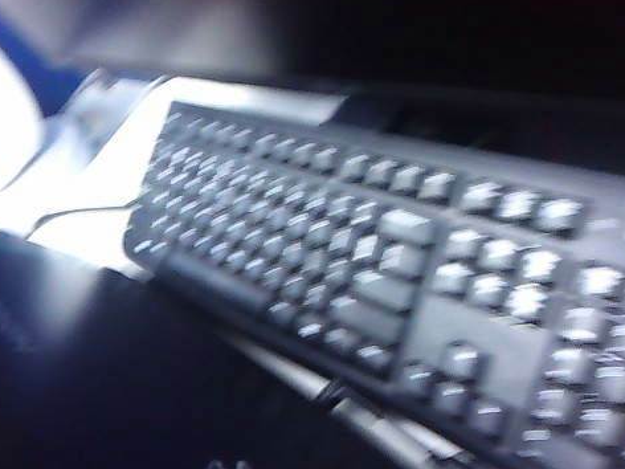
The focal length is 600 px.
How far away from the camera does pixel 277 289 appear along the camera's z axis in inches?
13.93

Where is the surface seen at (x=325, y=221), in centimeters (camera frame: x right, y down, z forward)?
(0.7, -0.7, 35.2)

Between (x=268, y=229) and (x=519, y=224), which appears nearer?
(x=519, y=224)

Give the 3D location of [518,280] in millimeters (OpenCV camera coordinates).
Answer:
(93, 21, 278)

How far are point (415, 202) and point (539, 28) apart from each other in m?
0.134

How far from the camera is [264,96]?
46.6 cm

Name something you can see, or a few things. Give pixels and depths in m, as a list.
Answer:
- separate black keyboard [423,305]: 0.300 m

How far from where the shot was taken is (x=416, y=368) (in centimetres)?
29.2

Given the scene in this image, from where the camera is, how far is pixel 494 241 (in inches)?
11.38

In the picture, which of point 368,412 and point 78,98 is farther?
point 78,98

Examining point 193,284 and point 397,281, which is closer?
point 397,281

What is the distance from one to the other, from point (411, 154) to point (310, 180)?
0.219ft

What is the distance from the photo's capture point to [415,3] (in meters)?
0.224

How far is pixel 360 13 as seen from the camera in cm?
24.8

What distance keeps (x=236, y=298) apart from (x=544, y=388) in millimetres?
183

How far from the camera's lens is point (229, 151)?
42.1cm

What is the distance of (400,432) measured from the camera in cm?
29.7
